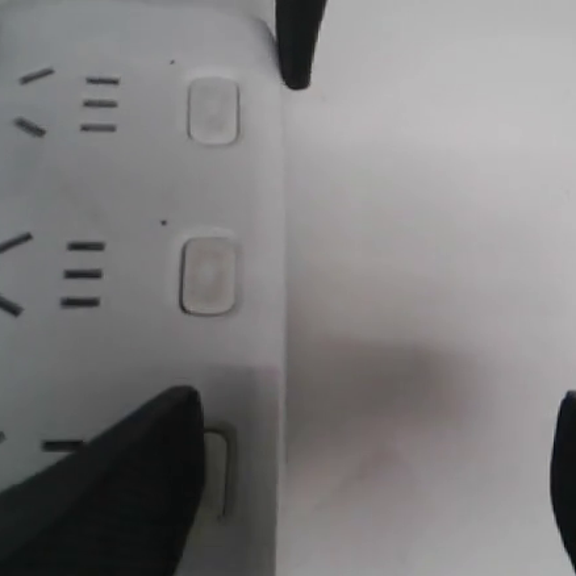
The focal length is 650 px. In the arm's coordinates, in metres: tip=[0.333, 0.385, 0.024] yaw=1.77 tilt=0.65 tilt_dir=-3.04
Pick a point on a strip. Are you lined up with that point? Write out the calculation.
Strip: pixel (25, 237)
Where the gripper would land if lowered vertically: (362, 470)
Offset right in the picture ≈ -0.072 m
Offset up in the picture ≈ 0.044 m
Picture right, in the arm's axes = (cos(yaw), sin(yaw)) = (cos(1.77), sin(1.77)) = (-0.198, 0.980)
Picture up, in the arm's axes = (-sin(yaw), cos(yaw)) = (-0.980, -0.198)
Move = offset right × picture right + offset up × picture up = -0.072 × (-0.198, 0.980) + 0.044 × (-0.980, -0.198) = (-0.029, -0.079) m
Goal = tip + move = (0.333, 0.385) + (-0.029, -0.079) = (0.304, 0.306) m
Length of the move = √((-0.029)² + (-0.079)²) = 0.084 m
Lined up (within 0.02 m)? 0.084 ≥ 0.02, so no
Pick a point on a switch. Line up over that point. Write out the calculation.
Switch: pixel (207, 292)
Where the gripper would land if lowered vertically: (362, 470)
Offset right in the picture ≈ -0.035 m
Offset up in the picture ≈ 0.035 m
Picture right, in the arm's axes = (cos(yaw), sin(yaw)) = (cos(1.77), sin(1.77)) = (-0.198, 0.980)
Picture up, in the arm's axes = (-sin(yaw), cos(yaw)) = (-0.980, -0.198)
Move = offset right × picture right + offset up × picture up = -0.035 × (-0.198, 0.980) + 0.035 × (-0.980, -0.198) = (-0.027, -0.041) m
Goal = tip + move = (0.333, 0.385) + (-0.027, -0.041) = (0.306, 0.344) m
Length of the move = √((-0.027)² + (-0.041)²) = 0.049 m
Already lined up (within 0.02 m)? 0.049 ≥ 0.02, so no
